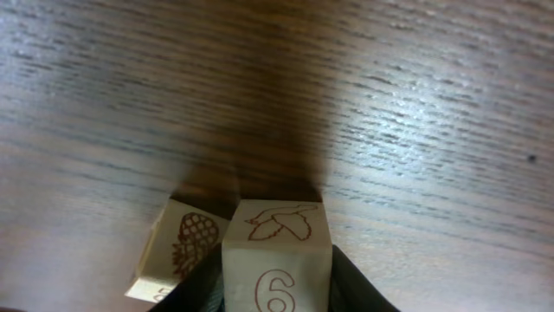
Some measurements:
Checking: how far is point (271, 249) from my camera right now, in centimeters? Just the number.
7.8
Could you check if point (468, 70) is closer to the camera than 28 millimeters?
no
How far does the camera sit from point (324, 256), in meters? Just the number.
0.077
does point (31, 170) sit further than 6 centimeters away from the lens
yes
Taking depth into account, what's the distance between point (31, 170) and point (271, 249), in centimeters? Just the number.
9.2
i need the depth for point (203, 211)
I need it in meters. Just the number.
0.108
